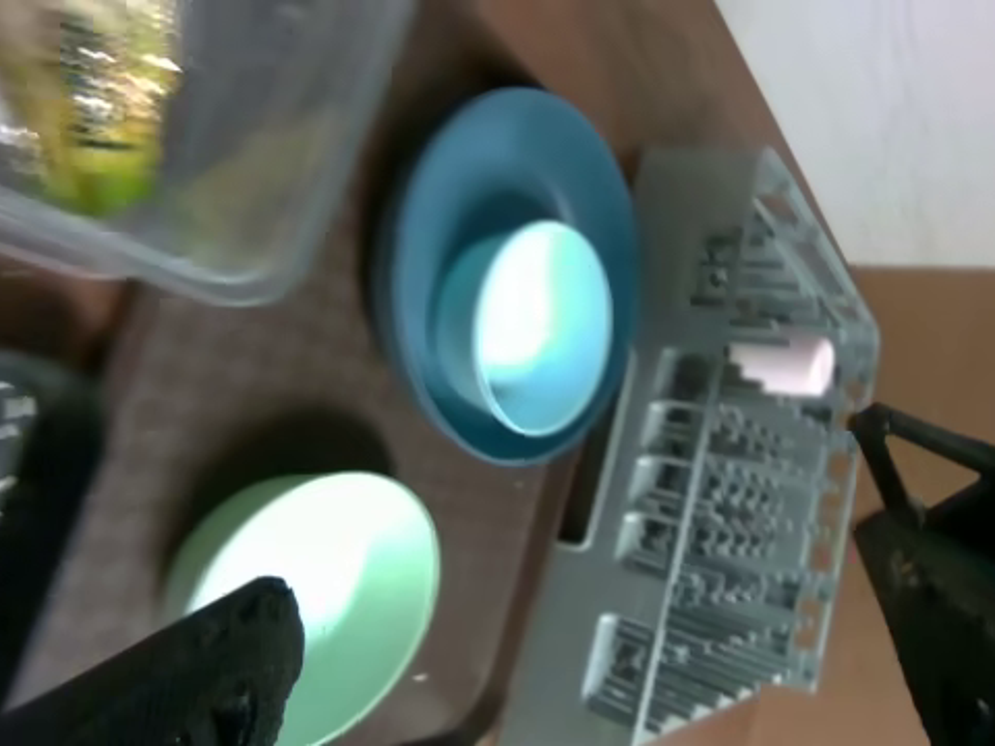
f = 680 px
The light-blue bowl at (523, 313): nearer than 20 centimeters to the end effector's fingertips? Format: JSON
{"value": false}

